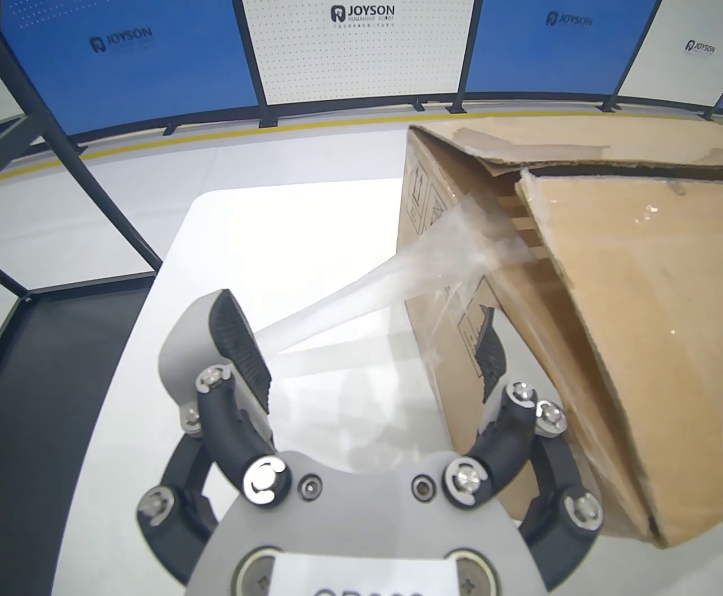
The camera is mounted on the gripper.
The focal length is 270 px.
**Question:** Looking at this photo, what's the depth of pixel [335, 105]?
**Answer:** 1.98 metres

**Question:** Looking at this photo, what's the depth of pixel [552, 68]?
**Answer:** 1.95 metres

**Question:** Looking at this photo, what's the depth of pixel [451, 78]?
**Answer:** 1.95 metres

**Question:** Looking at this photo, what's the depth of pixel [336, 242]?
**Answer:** 0.36 metres

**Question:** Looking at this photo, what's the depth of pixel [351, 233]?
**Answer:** 0.37 metres

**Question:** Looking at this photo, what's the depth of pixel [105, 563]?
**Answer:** 0.17 metres

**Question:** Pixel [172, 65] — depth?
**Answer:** 1.61 metres

